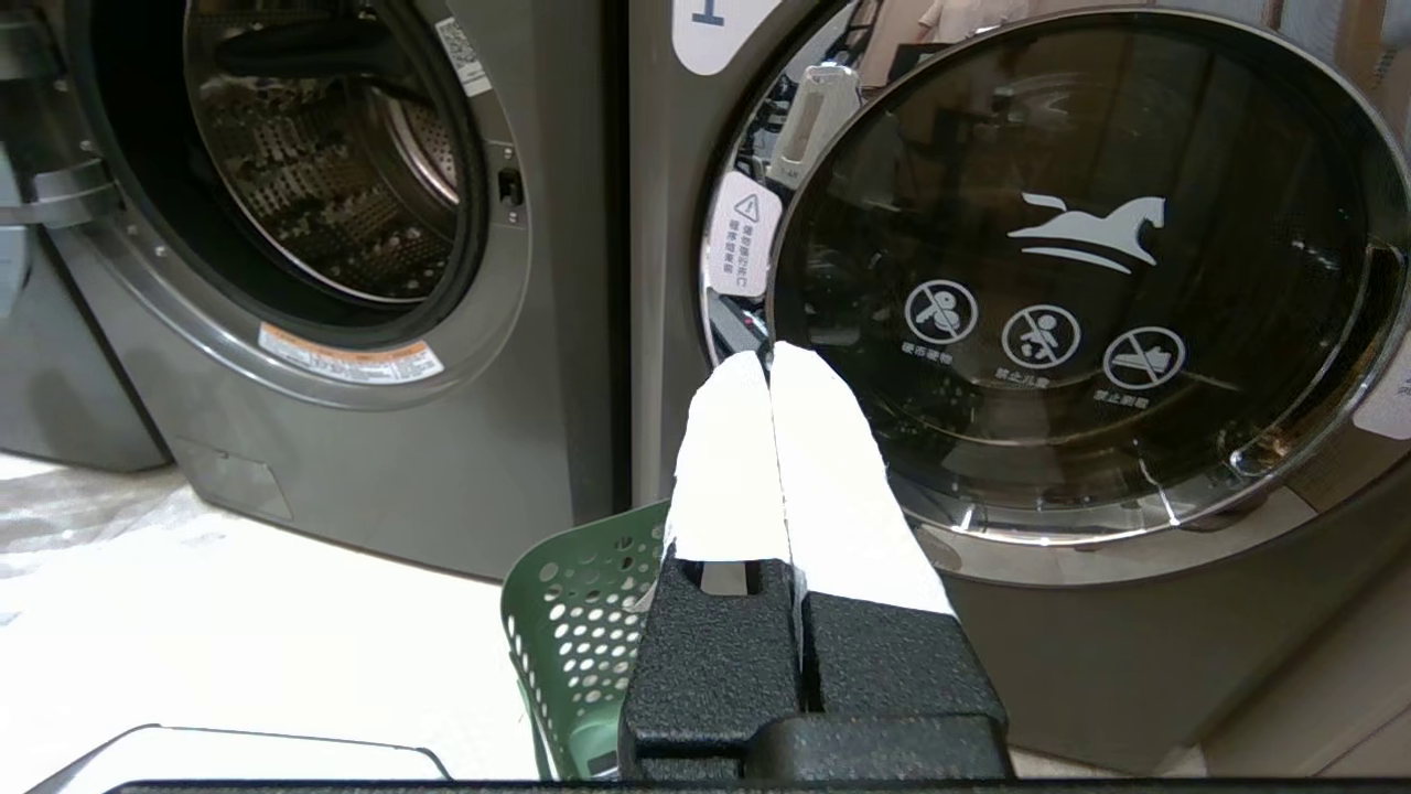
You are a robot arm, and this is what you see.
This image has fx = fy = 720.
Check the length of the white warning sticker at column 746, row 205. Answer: roughly 9.4cm
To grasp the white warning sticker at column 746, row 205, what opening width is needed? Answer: roughly 5.0cm
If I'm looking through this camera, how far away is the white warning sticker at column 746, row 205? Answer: roughly 54.8cm
